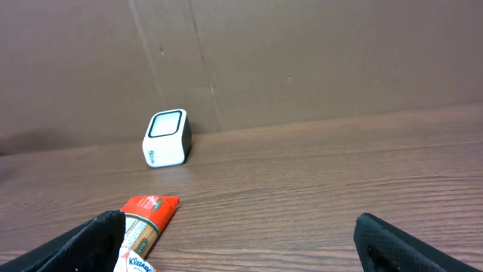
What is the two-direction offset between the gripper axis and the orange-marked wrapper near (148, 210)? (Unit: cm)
13.5 cm to the left; 17.7 cm down

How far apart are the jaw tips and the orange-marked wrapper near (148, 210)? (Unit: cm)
30.3 cm

